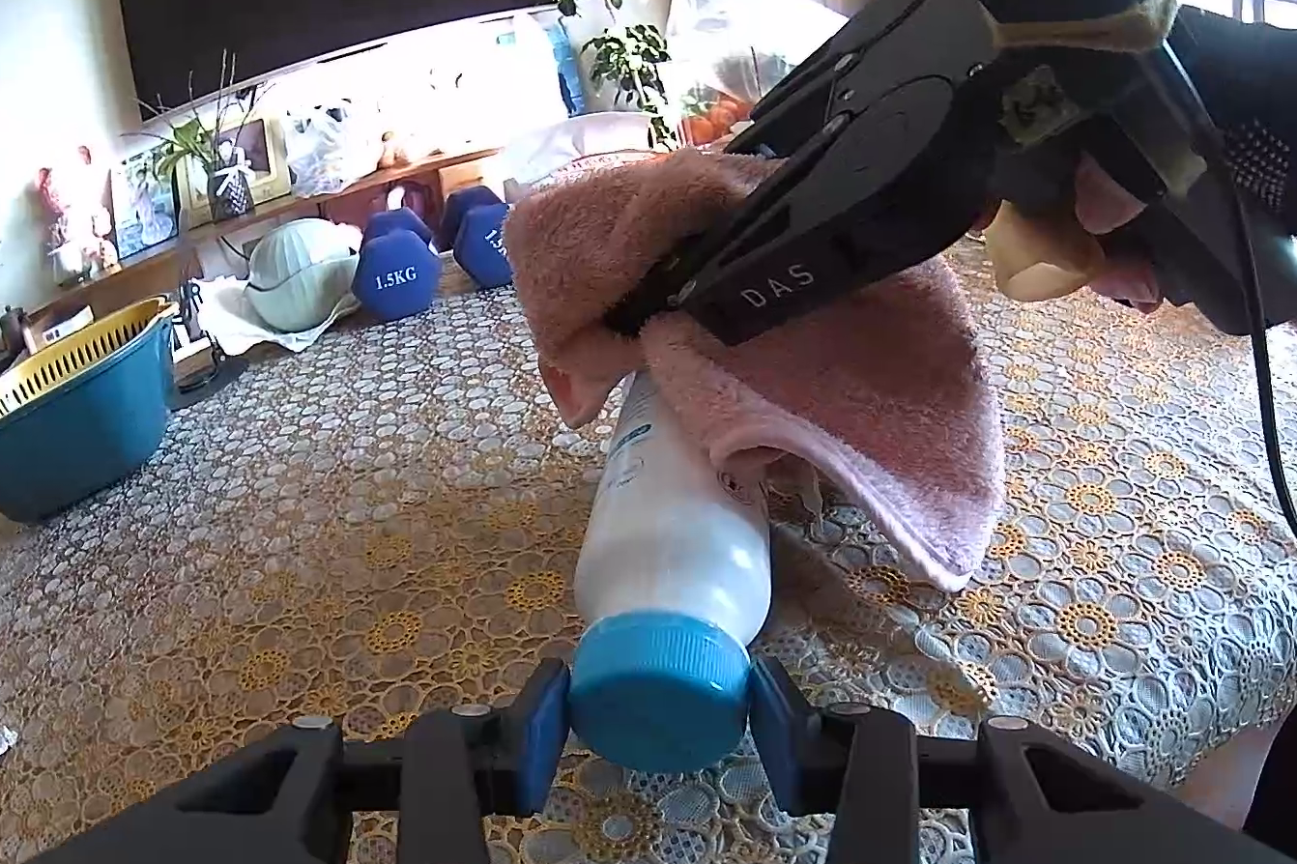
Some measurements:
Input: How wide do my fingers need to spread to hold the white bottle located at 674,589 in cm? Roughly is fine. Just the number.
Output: 4
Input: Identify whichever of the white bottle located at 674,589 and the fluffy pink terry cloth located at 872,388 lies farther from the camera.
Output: fluffy pink terry cloth
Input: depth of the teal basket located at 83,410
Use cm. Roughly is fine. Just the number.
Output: 30
